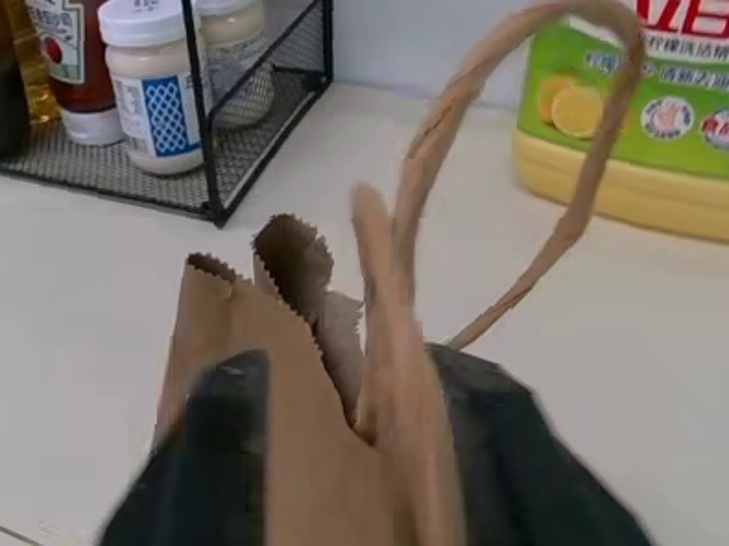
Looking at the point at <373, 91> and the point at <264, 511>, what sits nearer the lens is the point at <264, 511>.
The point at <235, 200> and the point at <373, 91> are 6.4 inches apart.
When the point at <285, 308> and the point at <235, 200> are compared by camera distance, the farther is the point at <235, 200>.
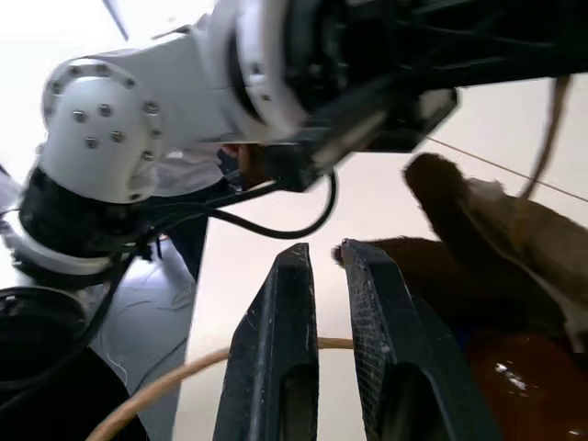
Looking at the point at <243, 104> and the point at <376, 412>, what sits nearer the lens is the point at <376, 412>.
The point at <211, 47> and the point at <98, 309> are 7.3 inches apart.
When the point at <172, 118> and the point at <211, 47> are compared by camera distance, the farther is the point at <172, 118>.
